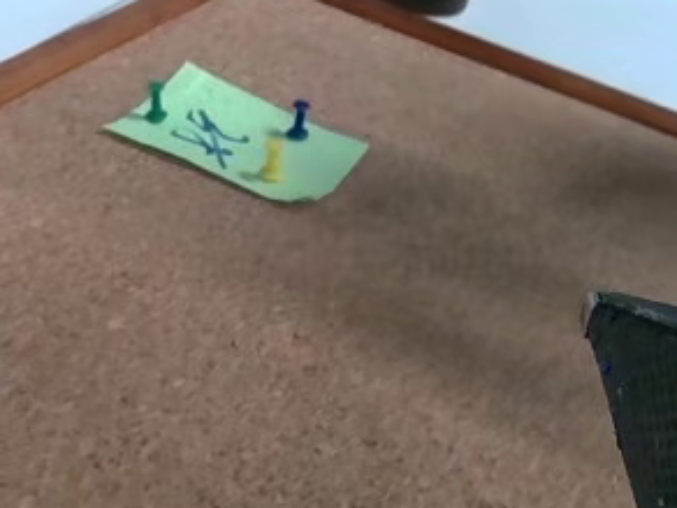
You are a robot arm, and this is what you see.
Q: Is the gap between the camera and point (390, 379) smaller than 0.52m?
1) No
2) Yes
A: 2) Yes
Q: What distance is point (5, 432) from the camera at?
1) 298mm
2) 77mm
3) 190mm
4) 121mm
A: 3) 190mm
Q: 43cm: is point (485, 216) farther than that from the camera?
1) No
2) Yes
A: 1) No
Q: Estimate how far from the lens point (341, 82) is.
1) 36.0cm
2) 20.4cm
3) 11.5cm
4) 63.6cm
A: 1) 36.0cm
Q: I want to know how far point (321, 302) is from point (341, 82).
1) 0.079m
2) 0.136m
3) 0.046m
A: 2) 0.136m
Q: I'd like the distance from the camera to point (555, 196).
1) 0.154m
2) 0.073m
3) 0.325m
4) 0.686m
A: 3) 0.325m
